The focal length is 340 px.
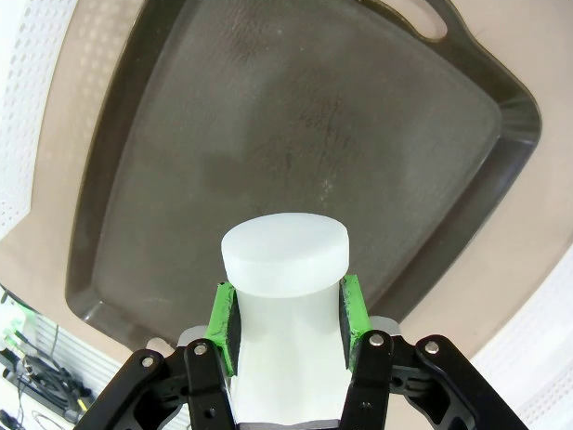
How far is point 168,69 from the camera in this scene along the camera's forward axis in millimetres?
217

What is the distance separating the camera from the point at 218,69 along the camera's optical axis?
0.708ft

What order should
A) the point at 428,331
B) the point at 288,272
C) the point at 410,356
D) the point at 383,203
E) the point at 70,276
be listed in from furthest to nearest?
the point at 428,331 > the point at 70,276 > the point at 383,203 > the point at 288,272 > the point at 410,356

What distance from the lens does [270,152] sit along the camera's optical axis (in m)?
0.239

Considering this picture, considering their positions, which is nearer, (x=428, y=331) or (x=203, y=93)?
(x=203, y=93)

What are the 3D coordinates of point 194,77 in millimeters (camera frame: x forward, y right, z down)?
(219, -64, -97)

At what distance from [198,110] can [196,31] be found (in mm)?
58

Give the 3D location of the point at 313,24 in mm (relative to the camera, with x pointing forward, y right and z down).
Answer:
(199, 18, -126)

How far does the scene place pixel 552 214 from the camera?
0.240m

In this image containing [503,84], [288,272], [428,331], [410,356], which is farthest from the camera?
[428,331]

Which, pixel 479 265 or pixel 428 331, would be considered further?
pixel 428 331

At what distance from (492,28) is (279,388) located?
0.266 meters

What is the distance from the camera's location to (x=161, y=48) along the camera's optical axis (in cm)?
20.8

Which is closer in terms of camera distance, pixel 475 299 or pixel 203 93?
pixel 203 93

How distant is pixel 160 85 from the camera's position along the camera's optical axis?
0.222 meters

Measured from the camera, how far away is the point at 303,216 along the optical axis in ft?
0.512

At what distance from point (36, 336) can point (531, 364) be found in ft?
3.010

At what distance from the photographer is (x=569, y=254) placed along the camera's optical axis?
252mm

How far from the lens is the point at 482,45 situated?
0.192m

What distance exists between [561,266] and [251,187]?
1.031 ft

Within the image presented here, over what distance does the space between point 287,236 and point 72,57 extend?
23.8 cm

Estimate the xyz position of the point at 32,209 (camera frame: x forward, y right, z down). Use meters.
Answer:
(0.281, -0.263, -0.008)

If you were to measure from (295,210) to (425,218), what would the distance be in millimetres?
103
